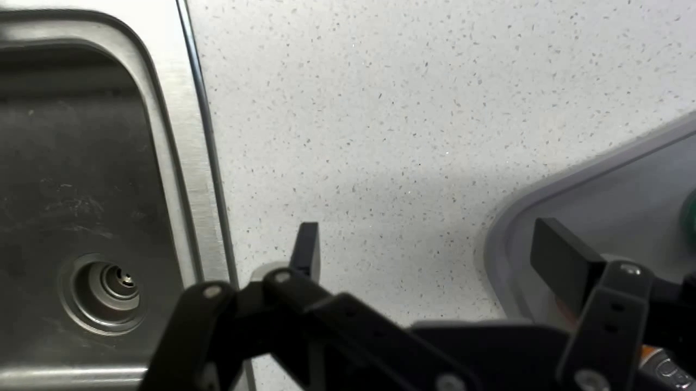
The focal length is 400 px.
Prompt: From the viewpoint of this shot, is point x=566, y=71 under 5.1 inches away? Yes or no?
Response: no

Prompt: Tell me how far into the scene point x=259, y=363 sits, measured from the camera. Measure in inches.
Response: 14.7 inches

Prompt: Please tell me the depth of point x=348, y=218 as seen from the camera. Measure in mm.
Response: 331 millimetres

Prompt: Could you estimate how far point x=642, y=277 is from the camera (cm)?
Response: 11.3 centimetres

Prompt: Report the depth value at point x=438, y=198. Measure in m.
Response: 0.323 metres

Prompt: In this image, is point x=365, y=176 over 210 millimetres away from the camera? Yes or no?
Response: yes

